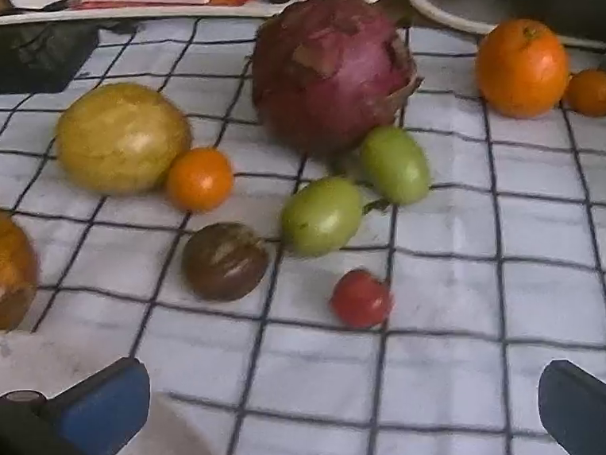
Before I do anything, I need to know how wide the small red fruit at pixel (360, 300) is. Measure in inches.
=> 0.9 in
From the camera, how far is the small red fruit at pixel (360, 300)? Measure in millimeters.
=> 220 mm
